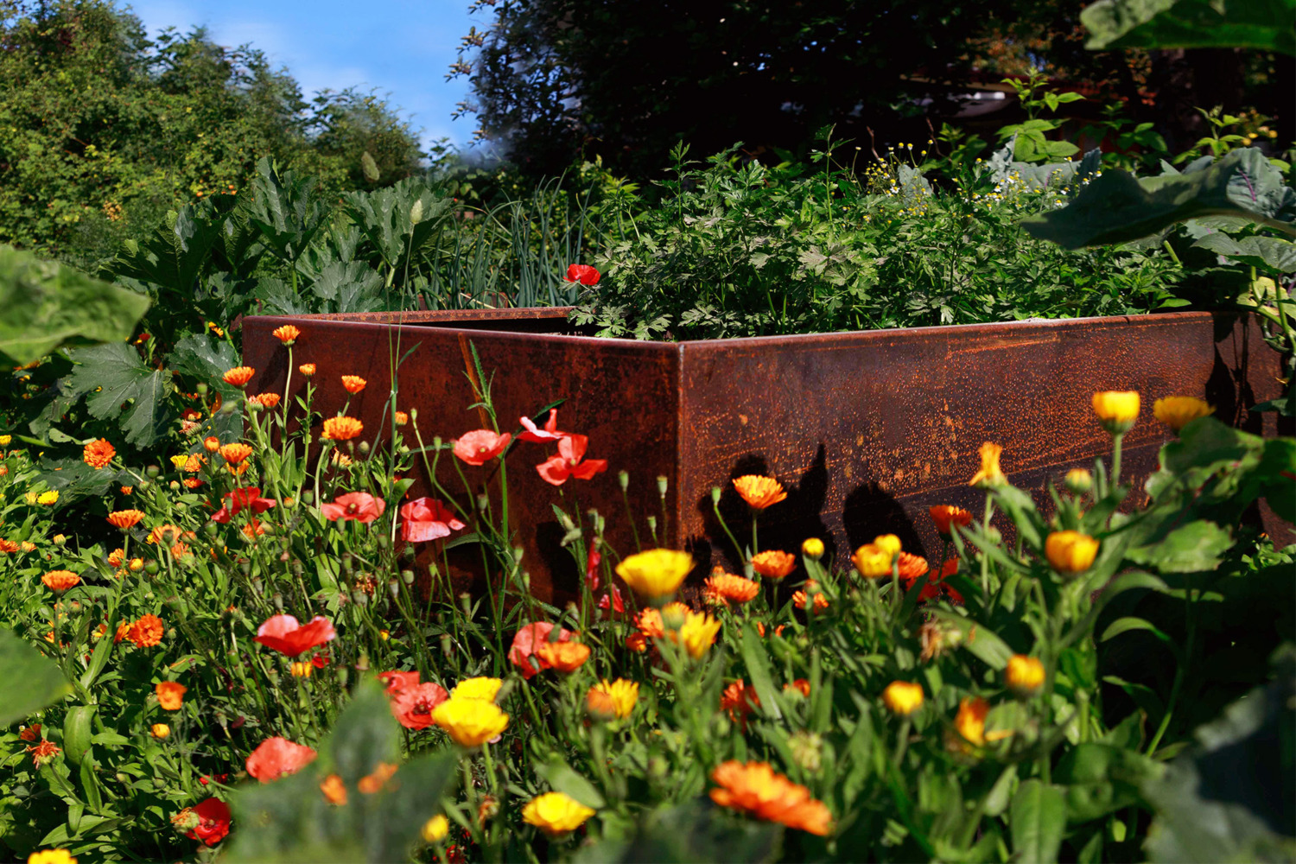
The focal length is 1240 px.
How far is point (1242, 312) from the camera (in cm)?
181.6
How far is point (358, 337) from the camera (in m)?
1.602
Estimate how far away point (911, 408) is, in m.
1.371
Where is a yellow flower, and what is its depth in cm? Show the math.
Pixel: (656, 573)
Endpoints: (619, 575), (692, 566)
Apparent span = √((692 - 619)² + (575 - 566)²) = 74 px
Actual span ≈ 5.3 cm
Depth = focal length · actual span / apparent span = 1240 · 5.3 / 74 = 88.8 cm
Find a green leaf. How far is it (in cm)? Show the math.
Pixel: (122, 388)
Endpoints: (79, 349), (165, 429)
Apparent span = √((165 - 79)² + (429 - 349)²) = 117 px
Actual span ≈ 19.2 cm
Depth = focal length · actual span / apparent span = 1240 · 19.2 / 117 = 203.5 cm
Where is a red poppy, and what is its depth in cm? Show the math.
Pixel: (295, 633)
Endpoints: (253, 640), (336, 632)
Apparent span = √((336 - 253)² + (640 - 632)²) = 83 px
Actual span ≈ 7.1 cm
Depth = focal length · actual span / apparent span = 1240 · 7.1 / 83 = 106.1 cm
